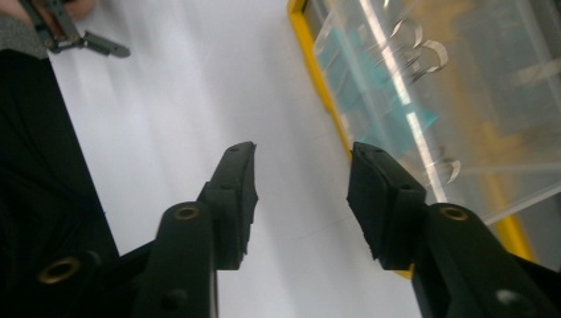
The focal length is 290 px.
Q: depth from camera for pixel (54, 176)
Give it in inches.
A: 16.7
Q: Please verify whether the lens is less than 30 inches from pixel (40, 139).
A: yes
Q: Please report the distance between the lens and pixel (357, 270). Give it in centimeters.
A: 40.0
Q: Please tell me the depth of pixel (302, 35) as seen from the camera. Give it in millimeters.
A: 389
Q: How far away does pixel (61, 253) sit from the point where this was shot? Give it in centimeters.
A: 42.3
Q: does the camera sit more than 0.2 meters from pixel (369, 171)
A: no
